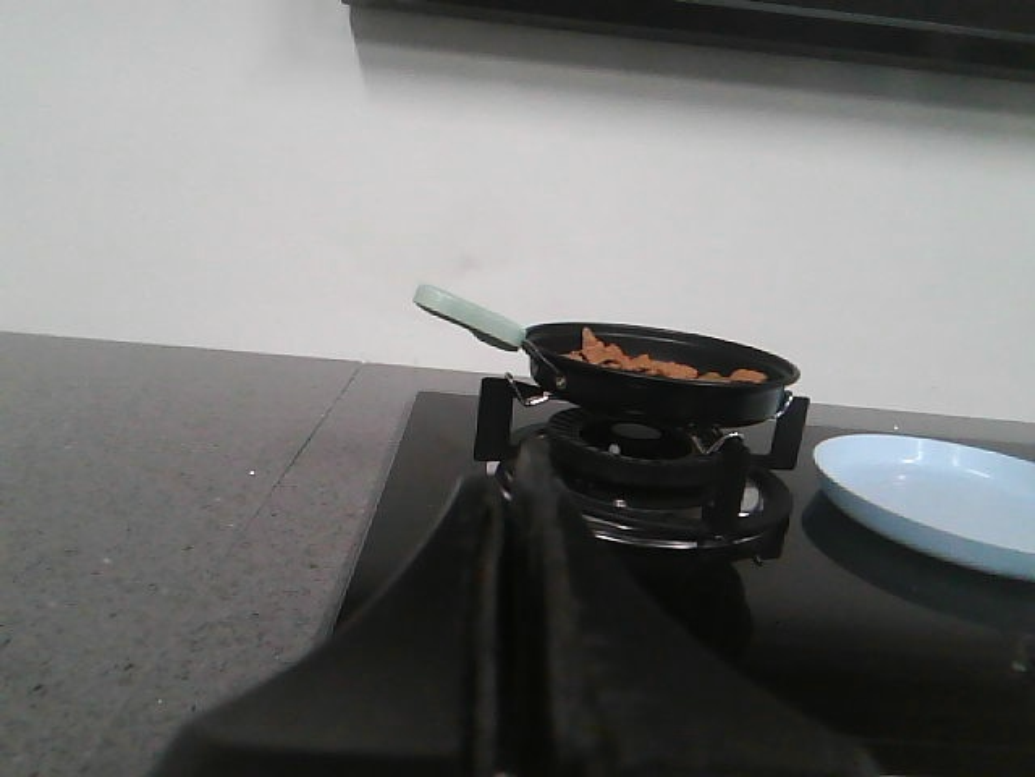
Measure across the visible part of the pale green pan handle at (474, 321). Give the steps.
Real span ~ 6.3 cm
Opposite edges: (414, 294), (523, 343)
Apparent span = sqrt((523 - 414)**2 + (343 - 294)**2) = 120 px
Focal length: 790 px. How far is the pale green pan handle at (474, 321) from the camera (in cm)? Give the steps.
Depth = focal length * real span / apparent span = 790 * 6.3 / 120 = 41.5 cm
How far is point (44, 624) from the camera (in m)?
0.31
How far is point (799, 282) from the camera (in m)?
0.74
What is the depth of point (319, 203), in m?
0.72
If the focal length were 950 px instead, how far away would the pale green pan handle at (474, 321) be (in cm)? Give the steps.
Depth = focal length * real span / apparent span = 950 * 6.3 / 120 = 49.9 cm
